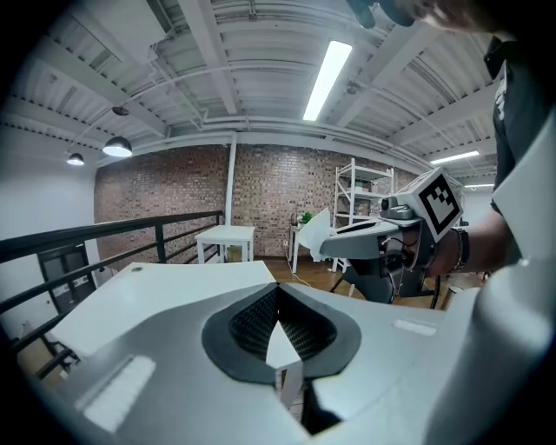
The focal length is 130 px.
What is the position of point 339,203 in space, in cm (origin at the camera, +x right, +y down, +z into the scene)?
(123.7, -34.9, 259.4)

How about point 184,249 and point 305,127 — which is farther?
point 305,127

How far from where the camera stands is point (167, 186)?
7.429 feet

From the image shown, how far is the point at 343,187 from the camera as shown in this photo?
255.8 cm

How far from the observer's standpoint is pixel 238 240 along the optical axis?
1303mm

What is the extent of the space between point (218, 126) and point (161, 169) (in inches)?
64.49

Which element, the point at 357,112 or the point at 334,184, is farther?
the point at 334,184

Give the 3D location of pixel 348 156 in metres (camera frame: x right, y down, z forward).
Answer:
(1.511, -1.419, 2.526)

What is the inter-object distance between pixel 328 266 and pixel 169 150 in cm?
418.5

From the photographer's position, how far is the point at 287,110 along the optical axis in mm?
2025

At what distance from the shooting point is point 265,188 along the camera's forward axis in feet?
8.087

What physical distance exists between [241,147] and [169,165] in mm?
1636

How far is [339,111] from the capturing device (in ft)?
5.716

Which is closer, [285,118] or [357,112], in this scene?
[357,112]

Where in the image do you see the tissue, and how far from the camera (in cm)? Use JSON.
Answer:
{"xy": [316, 231], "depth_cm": 16.4}

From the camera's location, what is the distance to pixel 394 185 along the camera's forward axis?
266.0cm

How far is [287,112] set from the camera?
81.79 inches

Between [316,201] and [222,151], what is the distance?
2.135 m
